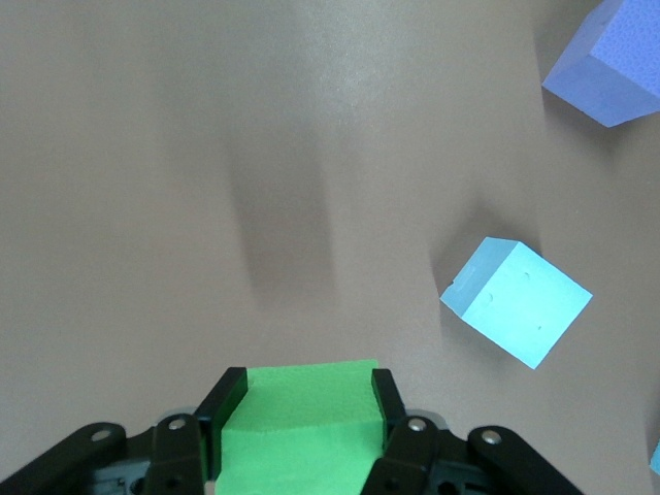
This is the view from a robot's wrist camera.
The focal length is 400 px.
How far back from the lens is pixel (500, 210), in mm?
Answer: ~308 mm
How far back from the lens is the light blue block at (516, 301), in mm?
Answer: ~254 mm
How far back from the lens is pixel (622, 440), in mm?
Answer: ~320 mm
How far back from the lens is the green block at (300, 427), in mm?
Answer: ~127 mm
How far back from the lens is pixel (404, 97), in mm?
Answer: ~302 mm
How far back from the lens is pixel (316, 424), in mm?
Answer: ~128 mm
